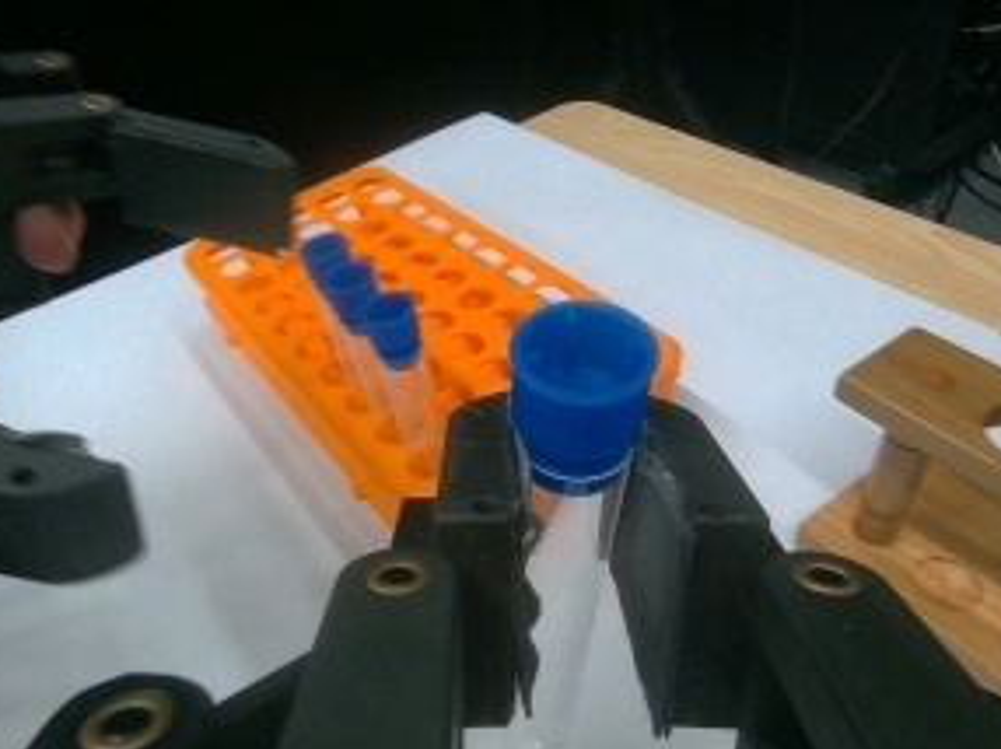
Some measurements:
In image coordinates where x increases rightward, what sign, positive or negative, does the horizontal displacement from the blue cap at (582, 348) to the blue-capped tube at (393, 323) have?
negative
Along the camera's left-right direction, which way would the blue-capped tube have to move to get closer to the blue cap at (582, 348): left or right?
right
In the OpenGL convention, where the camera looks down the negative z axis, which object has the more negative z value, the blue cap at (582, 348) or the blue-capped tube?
the blue-capped tube
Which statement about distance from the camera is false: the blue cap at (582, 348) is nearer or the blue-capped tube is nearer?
the blue-capped tube is nearer
